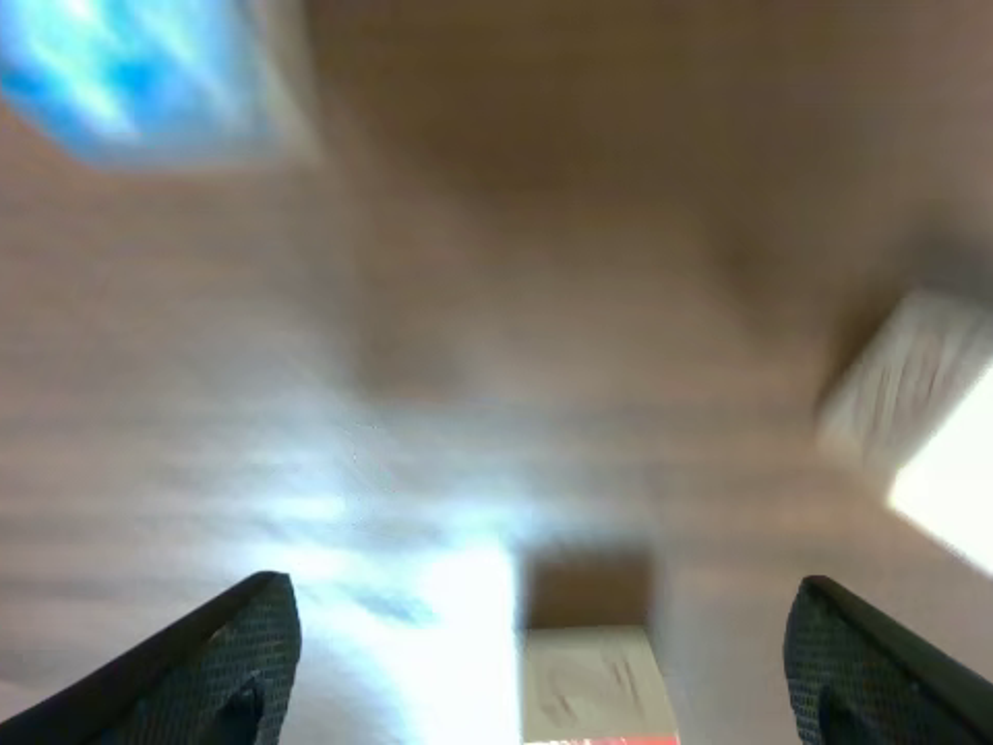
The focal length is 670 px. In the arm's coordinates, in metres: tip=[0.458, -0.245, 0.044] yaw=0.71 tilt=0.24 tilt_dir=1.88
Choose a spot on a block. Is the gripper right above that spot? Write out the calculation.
Block: at (971, 416)
Spot straight below the gripper: (510, 472)
Error right in the picture ≈ 0.079 m
Error up in the picture ≈ 0.022 m
Picture right, in the arm's axes = (cos(yaw), sin(yaw)) = (cos(0.71), sin(0.71)) = (0.758, 0.652)
Picture up, in the arm's axes = (-sin(yaw), cos(yaw)) = (-0.652, 0.758)
Move = error right × picture right + error up × picture up = 0.079 × (0.758, 0.652) + 0.022 × (-0.652, 0.758) = (0.046, 0.068) m
Goal = tip + move = (0.458, -0.245) + (0.046, 0.068) = (0.504, -0.177) m
Length of the move = √(0.046² + 0.068²) = 0.082 m
Lined up (within 0.02 m)? 0.082 ≥ 0.02, so no
